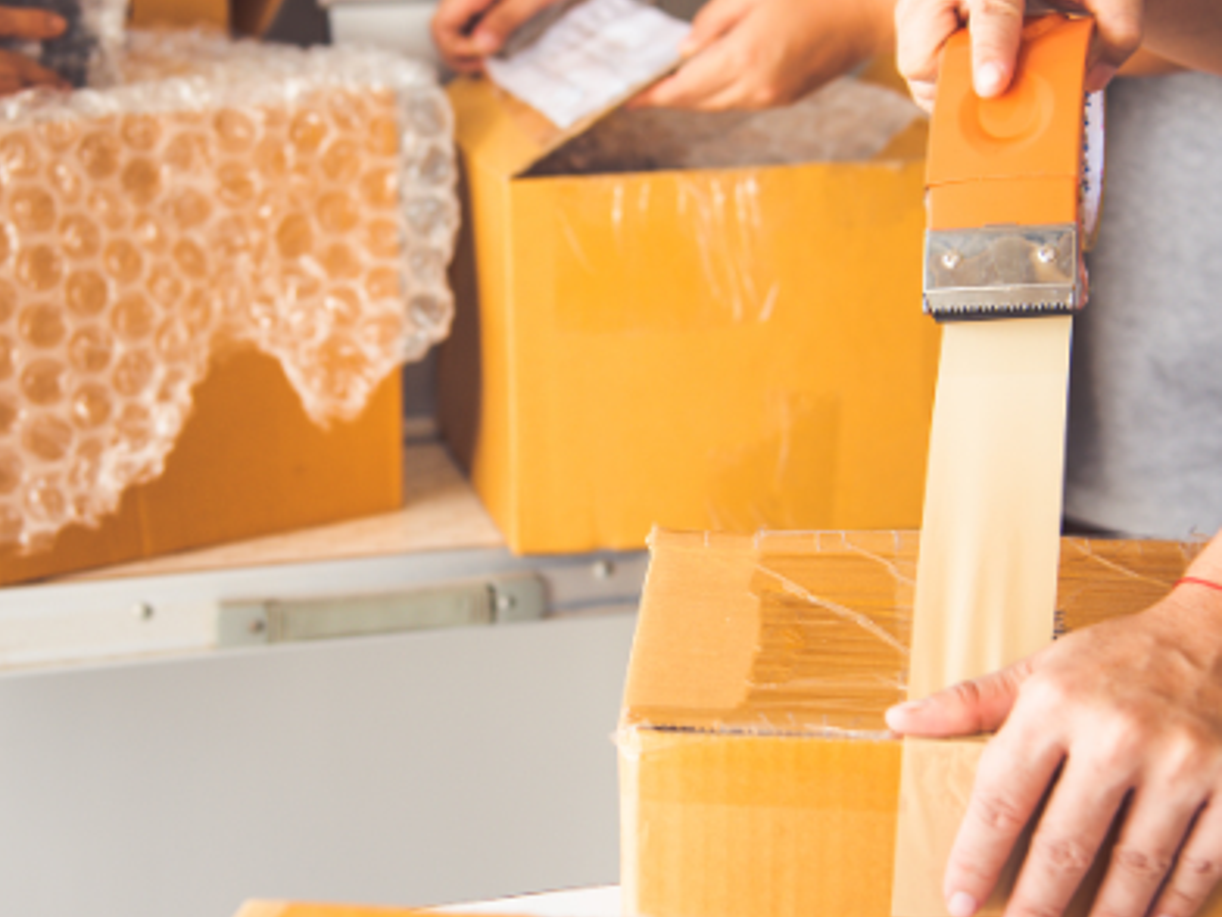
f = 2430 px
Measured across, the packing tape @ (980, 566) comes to 5.1 cm.
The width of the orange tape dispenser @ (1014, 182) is 6.8 cm.
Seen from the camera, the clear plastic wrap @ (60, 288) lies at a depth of 132.0 cm.
